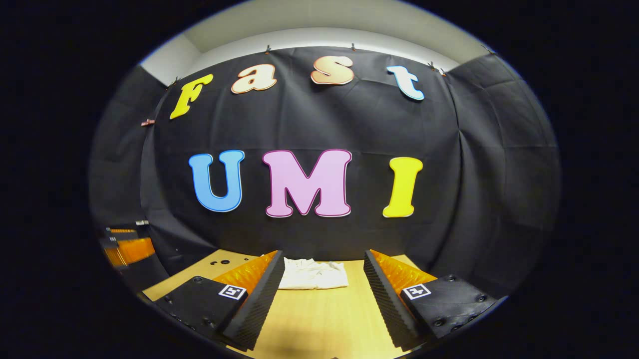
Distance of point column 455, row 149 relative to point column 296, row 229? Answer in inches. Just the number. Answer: 38.5
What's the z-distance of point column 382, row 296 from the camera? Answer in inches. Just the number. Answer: 2.9
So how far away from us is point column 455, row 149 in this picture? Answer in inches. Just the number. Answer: 25.2
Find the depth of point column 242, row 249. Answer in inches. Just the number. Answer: 29.5
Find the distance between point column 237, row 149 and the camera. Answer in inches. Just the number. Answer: 24.5
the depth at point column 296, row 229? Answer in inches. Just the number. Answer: 27.2
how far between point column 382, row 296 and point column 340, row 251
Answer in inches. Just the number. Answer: 28.7
